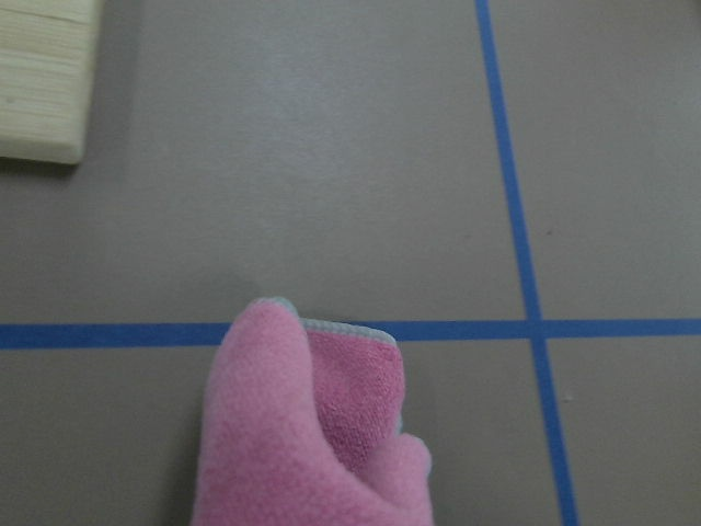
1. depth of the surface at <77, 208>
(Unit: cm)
Around 22.2 centimetres
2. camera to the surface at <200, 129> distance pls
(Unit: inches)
Around 9.8 inches
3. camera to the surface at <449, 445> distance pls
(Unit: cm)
Around 24.0 centimetres
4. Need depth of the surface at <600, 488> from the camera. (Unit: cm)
Around 25.6 centimetres
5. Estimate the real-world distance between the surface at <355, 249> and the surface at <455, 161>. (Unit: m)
Around 0.084 metres
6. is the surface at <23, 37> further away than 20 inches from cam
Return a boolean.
False
